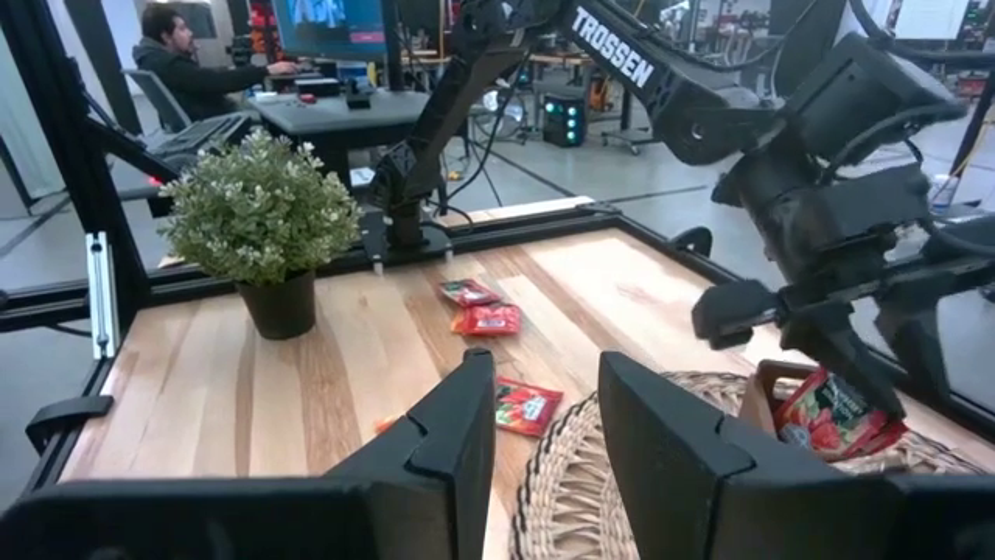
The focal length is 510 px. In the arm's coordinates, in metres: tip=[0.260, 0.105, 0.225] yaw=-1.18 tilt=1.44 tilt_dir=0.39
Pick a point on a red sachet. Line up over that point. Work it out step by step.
Red sachet: at (526, 402)
Spot straight below the gripper: below the image
Offset right in the image: about 0.017 m
Offset up in the image: about 0.280 m
Image right, in the arm's axes = (cos(yaw), sin(yaw)) = (cos(-1.18), sin(-1.18)) = (0.381, -0.925)
Image up, in the arm's axes = (-sin(yaw), cos(yaw)) = (0.925, 0.381)
Move = offset right * image right + offset up * image up = 0.017 * (0.381, -0.925) + 0.280 * (0.925, 0.381) = (0.265, 0.091) m
Goal = tip + move = (0.260, 0.105) + (0.265, 0.091) = (0.525, 0.196) m
Distance to move = sqrt(0.265^2 + 0.091^2) = 0.280 m
Lined up before the move (within 0.02 m)? 0.280 >= 0.02, so no
